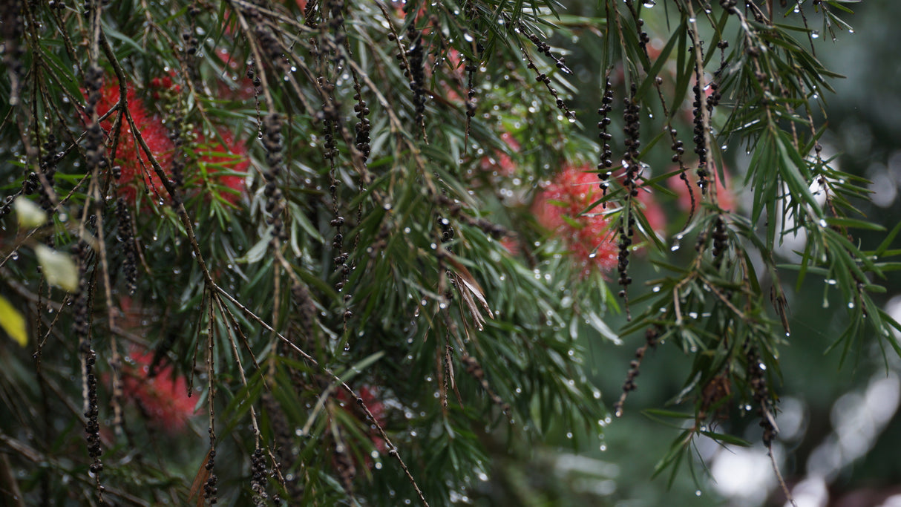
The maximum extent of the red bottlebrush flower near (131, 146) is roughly 0.090 metres.
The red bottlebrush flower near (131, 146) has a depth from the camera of 0.615 metres.
